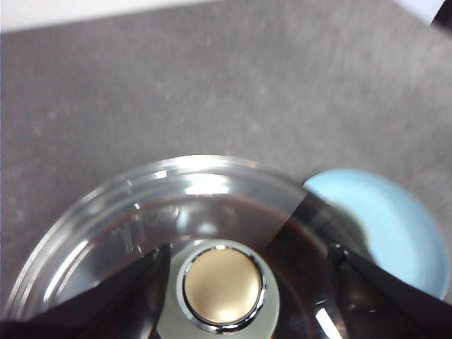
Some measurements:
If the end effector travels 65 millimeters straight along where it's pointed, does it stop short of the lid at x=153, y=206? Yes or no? Yes
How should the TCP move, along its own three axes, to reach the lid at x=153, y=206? 77 millimeters left, 42 millimeters down, 147 millimeters forward
